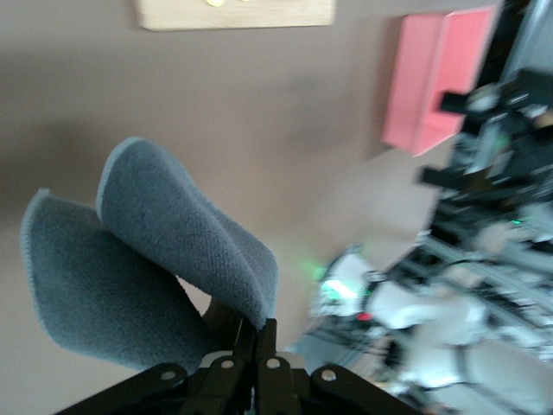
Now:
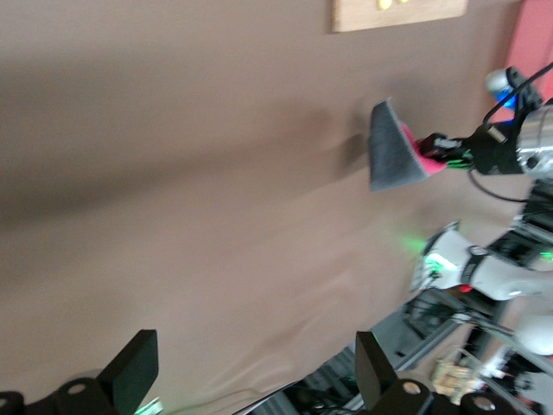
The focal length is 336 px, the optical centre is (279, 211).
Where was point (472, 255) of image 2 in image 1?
[369, 282]
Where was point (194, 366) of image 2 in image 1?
out of view
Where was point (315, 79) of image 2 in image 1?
[125, 90]
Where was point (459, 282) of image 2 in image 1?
[358, 309]
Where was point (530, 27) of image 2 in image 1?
[410, 46]
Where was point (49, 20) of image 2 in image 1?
out of view
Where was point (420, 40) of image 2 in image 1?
[279, 48]
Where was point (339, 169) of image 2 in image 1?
hidden
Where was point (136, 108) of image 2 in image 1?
out of view
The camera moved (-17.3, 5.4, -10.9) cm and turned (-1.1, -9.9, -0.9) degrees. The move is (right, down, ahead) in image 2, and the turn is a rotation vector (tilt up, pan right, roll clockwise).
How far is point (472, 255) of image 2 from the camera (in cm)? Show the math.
Match in image 1: (369, 282)
Lens distortion: small
With the camera's turn undone = (369, 282) rotated by (1.1, 9.9, 0.9) degrees = (433, 282)
Disparity in x = 433 - 472 = -39 px
Pixels from centre = 433 - 279 = 154 px
Depth = (focal length × move right - pixels from centre × move ahead) / disparity = (336 × (-17.3) - 154 × (-10.9)) / (-39) = (-5812.8 - (-1678.6)) / (-39) = -4134.2 / (-39) = 106.0 cm
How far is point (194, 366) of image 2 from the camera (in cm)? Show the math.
Match in image 1: out of view, so can't triangulate
Depth ≈ 66.7 cm
